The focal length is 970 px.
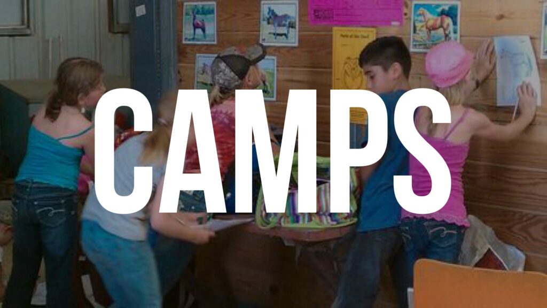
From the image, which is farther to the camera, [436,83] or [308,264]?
[308,264]

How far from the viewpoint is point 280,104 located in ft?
15.6

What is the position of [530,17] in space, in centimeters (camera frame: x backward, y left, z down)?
(-375, -99, -53)

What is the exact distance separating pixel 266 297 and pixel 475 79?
5.98 feet

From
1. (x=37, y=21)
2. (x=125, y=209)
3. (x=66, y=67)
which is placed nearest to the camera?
(x=125, y=209)

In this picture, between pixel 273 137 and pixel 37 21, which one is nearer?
pixel 273 137

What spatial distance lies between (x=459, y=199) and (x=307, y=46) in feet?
4.00

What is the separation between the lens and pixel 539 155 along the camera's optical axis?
3.81 metres

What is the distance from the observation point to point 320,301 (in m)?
4.80

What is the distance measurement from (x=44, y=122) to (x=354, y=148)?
4.51 feet

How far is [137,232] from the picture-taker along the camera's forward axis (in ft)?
11.9

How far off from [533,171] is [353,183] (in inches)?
28.0

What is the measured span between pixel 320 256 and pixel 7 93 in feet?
8.48

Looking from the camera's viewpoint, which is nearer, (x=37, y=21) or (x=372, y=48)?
(x=372, y=48)

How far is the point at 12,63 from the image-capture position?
621 cm

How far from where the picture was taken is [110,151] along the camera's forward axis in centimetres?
431

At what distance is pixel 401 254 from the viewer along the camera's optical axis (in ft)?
13.0

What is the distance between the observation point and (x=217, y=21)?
500 cm

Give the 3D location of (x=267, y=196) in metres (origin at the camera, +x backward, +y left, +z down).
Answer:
(-3.85, 0.02, 0.17)

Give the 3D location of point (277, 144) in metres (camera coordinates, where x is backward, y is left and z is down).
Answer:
(-4.22, -0.02, -0.04)

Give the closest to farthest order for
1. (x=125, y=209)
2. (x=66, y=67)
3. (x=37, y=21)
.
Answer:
1. (x=125, y=209)
2. (x=66, y=67)
3. (x=37, y=21)

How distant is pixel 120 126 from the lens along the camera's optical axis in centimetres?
526

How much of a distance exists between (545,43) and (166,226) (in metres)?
1.60
